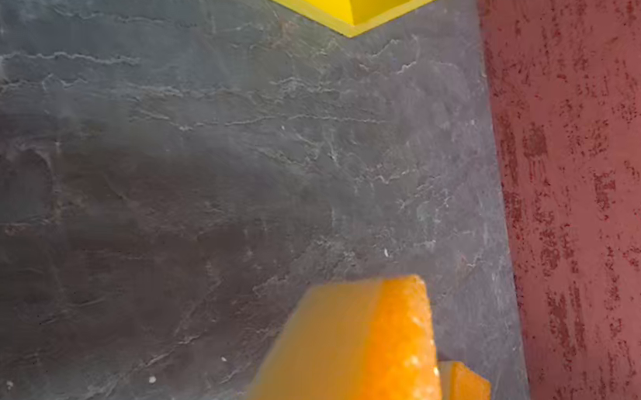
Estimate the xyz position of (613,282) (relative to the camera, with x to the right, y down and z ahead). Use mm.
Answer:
(354, 92, 576)

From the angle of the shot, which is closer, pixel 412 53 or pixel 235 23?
pixel 235 23

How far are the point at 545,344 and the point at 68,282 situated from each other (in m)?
0.578

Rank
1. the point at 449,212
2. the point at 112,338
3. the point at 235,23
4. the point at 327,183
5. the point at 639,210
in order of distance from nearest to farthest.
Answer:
the point at 112,338, the point at 235,23, the point at 327,183, the point at 449,212, the point at 639,210

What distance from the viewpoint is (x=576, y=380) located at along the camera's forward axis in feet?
1.958

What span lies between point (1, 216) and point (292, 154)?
0.162 meters

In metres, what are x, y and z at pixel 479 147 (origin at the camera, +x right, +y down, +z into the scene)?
(0.182, -0.053, 0.575)

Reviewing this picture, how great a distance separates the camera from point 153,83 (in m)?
0.271

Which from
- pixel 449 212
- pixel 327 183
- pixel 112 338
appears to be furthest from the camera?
pixel 449 212

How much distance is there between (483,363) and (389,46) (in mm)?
290

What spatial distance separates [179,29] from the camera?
0.290 m

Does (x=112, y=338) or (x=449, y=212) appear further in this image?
(x=449, y=212)

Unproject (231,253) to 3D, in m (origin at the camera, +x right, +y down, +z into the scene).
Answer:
(-0.044, 0.028, 0.284)

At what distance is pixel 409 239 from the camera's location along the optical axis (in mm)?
424

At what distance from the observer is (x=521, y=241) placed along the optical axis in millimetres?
652

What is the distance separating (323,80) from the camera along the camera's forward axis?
376mm

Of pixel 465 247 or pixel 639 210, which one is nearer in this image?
pixel 465 247

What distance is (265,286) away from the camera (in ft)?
0.975

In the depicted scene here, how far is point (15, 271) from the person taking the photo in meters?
0.209

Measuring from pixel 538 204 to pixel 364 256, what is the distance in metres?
0.369

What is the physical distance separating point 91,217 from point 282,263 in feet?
0.351

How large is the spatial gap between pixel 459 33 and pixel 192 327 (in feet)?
1.473

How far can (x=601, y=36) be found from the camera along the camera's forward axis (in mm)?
603
